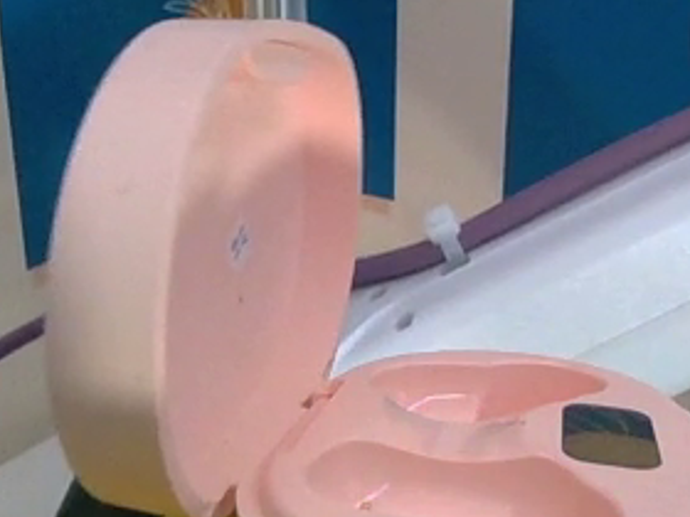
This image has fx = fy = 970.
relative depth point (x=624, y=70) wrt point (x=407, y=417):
25.6in.
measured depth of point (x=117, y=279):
2.6in.
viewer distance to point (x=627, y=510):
2.7in.
